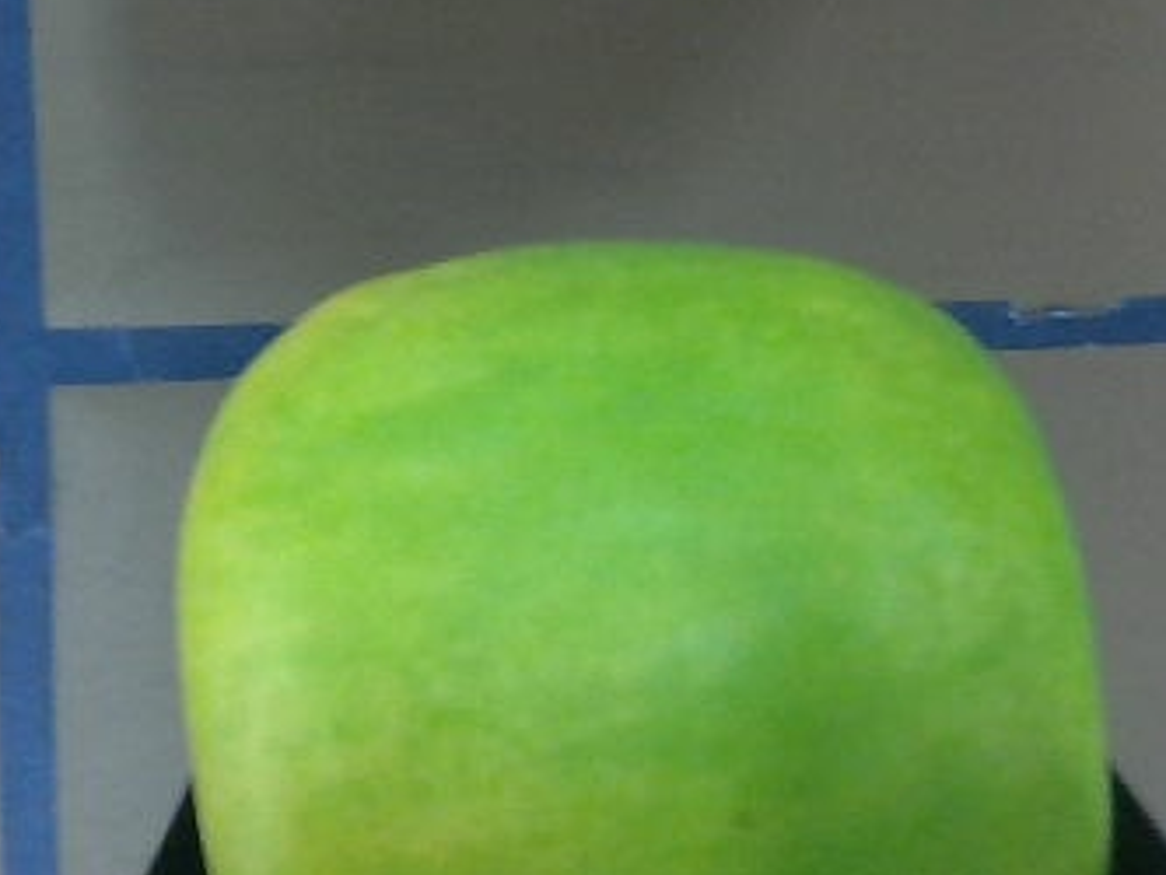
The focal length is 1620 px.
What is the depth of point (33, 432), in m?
0.270
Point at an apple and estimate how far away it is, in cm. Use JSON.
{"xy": [639, 642], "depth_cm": 11.2}
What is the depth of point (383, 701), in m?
0.113
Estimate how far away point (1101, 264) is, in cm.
30.1
